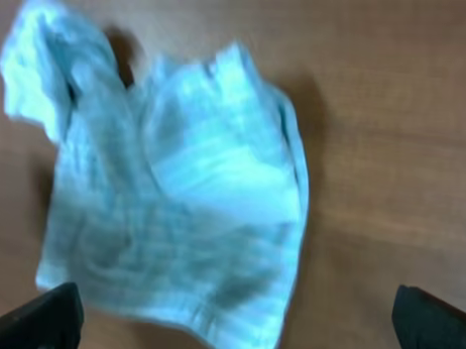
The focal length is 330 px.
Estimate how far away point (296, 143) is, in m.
0.170
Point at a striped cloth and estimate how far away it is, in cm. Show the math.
Pixel: (178, 222)
Edges: (113, 312), (172, 60)
Size in the image = sqrt((172 - 113)^2 + (312 - 60)^2) = 259 px
Real size ≈ 16.7 cm
Distance from the camera = focal length * real size / size in the image = 330 * 16.7 / 259 = 21.3 cm
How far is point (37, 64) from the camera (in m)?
0.207
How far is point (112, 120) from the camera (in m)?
0.207
